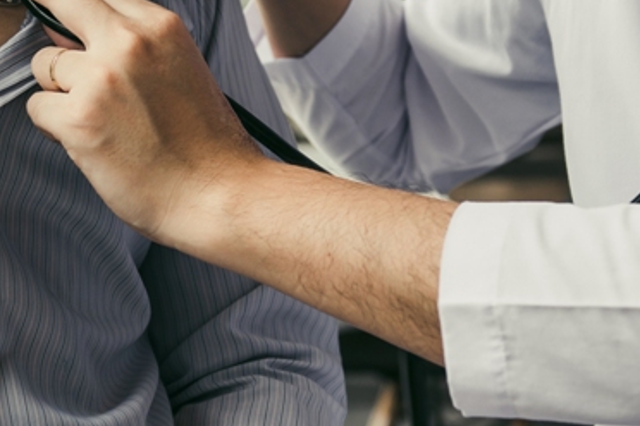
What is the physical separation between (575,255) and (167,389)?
0.42m

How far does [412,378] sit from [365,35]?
797mm

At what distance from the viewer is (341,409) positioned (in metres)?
1.06

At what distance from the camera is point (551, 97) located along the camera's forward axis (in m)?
1.43

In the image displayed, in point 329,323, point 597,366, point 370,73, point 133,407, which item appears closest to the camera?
point 597,366

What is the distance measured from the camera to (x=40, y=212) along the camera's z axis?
2.91 feet

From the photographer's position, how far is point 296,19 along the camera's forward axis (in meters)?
1.33

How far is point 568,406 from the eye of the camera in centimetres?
75

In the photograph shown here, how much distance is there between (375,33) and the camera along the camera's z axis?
1.35 meters

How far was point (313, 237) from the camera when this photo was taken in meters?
0.78

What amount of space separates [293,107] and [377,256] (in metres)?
0.67

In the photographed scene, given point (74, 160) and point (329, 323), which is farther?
point (329, 323)

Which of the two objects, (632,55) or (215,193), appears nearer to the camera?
(215,193)

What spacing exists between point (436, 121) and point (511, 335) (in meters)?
0.72

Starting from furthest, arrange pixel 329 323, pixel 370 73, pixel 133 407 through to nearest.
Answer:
1. pixel 370 73
2. pixel 329 323
3. pixel 133 407

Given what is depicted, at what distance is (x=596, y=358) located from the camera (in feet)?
2.45

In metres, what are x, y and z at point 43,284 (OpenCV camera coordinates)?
(-0.21, 0.05, 0.88)

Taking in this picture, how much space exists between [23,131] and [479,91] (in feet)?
2.21

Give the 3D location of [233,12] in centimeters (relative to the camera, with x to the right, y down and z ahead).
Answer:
(-8, -19, 109)

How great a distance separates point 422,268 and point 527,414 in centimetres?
11

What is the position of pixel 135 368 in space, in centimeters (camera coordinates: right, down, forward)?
(-15, 13, 97)

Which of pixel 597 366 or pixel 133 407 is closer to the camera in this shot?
pixel 597 366

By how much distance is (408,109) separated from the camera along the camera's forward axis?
56.9 inches
